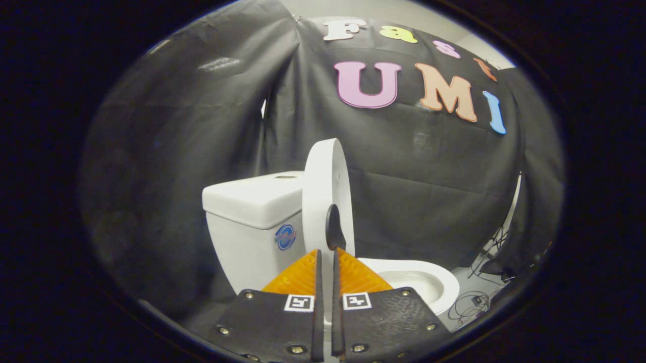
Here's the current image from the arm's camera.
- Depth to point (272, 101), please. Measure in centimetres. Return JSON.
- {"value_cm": 62.7}
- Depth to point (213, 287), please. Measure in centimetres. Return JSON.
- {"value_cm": 38.8}
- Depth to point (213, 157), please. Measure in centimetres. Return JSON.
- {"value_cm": 40.4}
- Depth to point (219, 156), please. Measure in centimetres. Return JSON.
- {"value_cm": 42.0}
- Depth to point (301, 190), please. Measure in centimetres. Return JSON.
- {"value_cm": 24.4}
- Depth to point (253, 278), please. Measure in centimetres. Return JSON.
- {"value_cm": 20.6}
